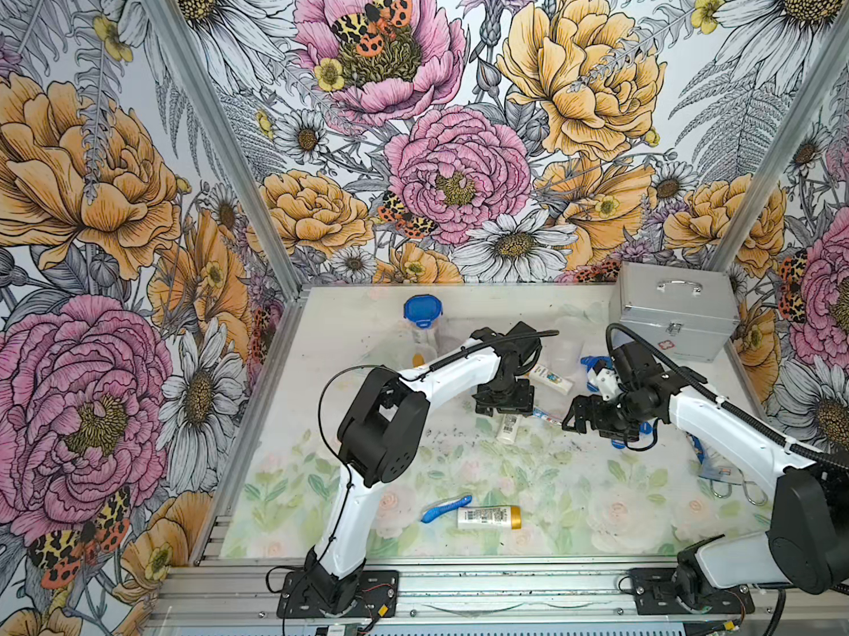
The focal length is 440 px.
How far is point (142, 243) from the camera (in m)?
0.715
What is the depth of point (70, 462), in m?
0.594
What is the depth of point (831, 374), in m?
0.840
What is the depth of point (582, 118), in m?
0.918
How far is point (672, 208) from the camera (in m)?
1.088
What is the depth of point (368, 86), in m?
0.864
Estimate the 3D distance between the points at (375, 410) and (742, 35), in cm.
93.0
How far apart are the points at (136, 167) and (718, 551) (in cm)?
106.7
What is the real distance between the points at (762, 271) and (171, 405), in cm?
129.0
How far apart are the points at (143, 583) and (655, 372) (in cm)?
91.2
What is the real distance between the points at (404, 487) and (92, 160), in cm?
73.8
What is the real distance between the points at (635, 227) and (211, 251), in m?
0.992
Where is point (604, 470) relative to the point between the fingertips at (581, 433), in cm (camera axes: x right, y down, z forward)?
5.6, 8.7, 4.2
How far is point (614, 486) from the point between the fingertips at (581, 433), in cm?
13.3
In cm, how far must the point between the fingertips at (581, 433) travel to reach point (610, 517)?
16.7
